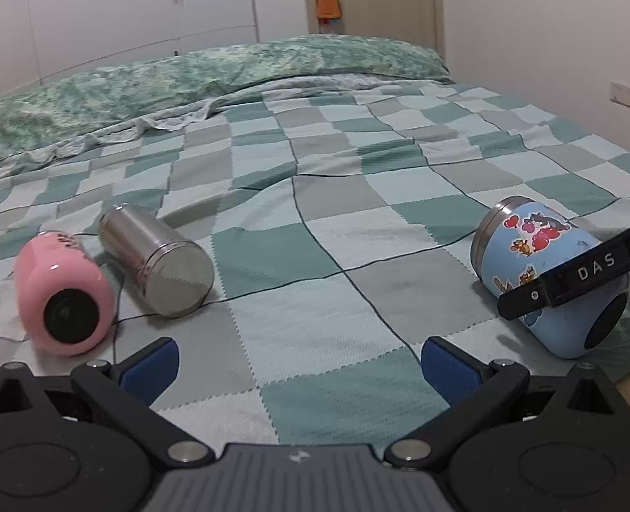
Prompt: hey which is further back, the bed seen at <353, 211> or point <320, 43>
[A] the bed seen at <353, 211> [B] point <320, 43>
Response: B

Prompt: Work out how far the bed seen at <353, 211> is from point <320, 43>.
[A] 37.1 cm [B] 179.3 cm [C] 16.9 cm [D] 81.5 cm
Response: D

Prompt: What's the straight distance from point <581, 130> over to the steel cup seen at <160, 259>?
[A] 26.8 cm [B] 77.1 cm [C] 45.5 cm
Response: B

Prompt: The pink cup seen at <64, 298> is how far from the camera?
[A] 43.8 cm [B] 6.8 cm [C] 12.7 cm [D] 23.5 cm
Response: D

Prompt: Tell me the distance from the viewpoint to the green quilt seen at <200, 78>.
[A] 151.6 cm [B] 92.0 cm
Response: B

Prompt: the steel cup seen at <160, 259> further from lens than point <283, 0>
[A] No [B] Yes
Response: A

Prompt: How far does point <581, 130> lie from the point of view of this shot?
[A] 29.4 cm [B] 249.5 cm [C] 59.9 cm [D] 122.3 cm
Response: C

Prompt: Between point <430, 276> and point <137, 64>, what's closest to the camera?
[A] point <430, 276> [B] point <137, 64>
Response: A

